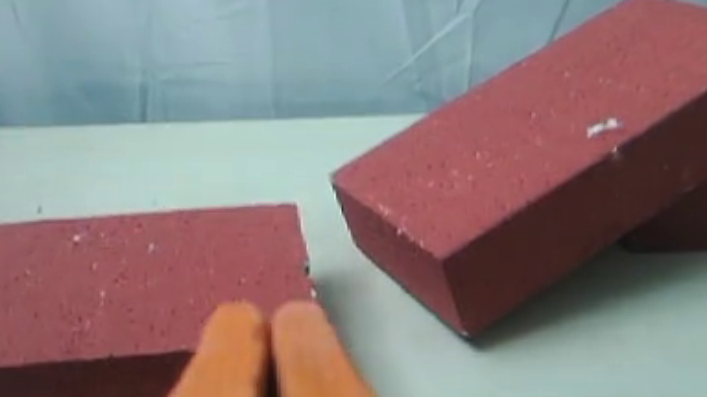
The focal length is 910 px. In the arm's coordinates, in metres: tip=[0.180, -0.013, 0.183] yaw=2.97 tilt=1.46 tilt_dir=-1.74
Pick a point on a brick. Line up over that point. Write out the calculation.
Brick: at (514, 183)
Spot straight below the gripper: below the image
Error right in the image: about 0.126 m
Error up in the image: about 0.302 m
Image right, in the arm's axes = (cos(yaw), sin(yaw)) = (cos(2.97), sin(2.97)) = (-0.985, 0.171)
Image up, in the arm's axes = (-sin(yaw), cos(yaw)) = (-0.171, -0.985)
Move = error right * image right + error up * image up = 0.126 * (-0.985, 0.171) + 0.302 * (-0.171, -0.985) = (-0.176, -0.276) m
Target = tip + move = (0.180, -0.013) + (-0.176, -0.276) = (0.004, -0.289) m
Distance to move = sqrt((-0.176)^2 + (-0.276)^2) = 0.327 m
Lined up before the move (within 0.02 m)? 0.327 >= 0.02, so no
